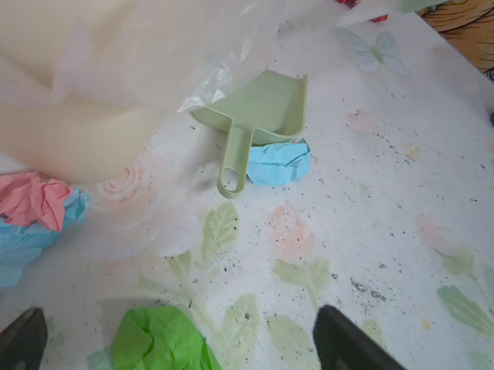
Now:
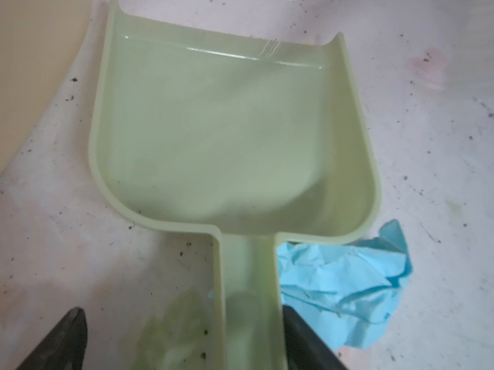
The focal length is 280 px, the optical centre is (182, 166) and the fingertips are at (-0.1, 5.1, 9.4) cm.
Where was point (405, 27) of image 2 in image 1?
[346, 96]
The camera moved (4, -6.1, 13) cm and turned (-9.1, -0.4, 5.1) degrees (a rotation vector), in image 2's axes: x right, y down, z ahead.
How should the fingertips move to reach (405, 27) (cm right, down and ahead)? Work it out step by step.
In image 1: (346, 96)
Lens distortion: small
Without the rotation = (346, 96) rotated by (9.1, 0.4, -5.1) degrees = (349, 30)
Disparity in x = 349 - 405 = -56 px
Pixels from centre = 349 - 182 = 167 px
Depth = (focal length * move right - pixels from centre * move ahead) / disparity = (280 * 4 - 167 * 13) / (-56) = (1120 - 2171) / (-56) = -1051 / (-56) = 18.8 cm
Right of the camera: about 15.1 cm
Down from the camera: about -8.7 cm
Offset = (right, down, depth) - fingertips = (15.1, -8.7, 18.8) - (-0.1, 5.1, 9.4) = (15.2, -13.8, 9.4) cm
Between the fingers? no
